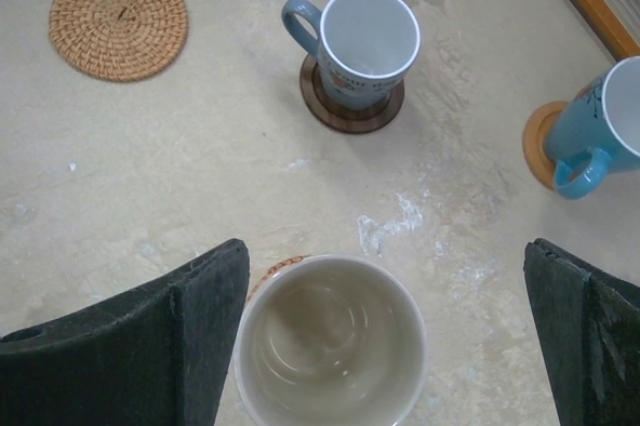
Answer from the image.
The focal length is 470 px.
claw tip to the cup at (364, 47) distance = 0.22 metres
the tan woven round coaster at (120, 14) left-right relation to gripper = left
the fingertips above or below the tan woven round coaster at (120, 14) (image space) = below
